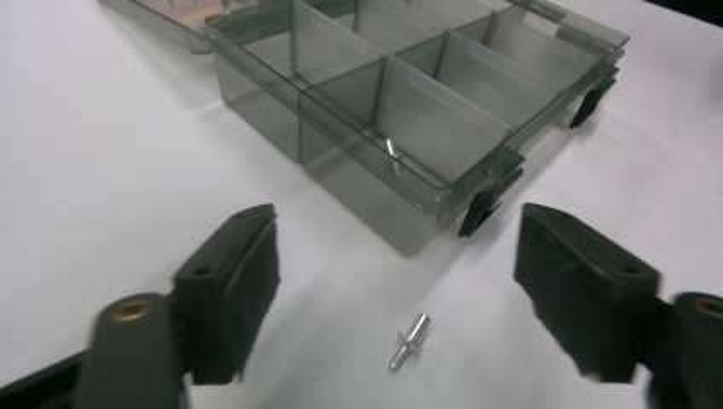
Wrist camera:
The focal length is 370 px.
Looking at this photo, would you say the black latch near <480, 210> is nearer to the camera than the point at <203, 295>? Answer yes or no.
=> no
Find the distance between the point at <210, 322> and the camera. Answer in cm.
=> ~6.1 centimeters
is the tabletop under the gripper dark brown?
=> no, it's white
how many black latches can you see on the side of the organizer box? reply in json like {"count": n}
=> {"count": 2}
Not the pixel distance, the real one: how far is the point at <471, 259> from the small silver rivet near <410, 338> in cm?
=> ~4.5 centimeters
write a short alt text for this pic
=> a robot gripper over a white surface with a small metal part lying near a clear divided plastic box.
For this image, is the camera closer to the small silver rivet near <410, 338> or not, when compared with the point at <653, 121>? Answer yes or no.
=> yes
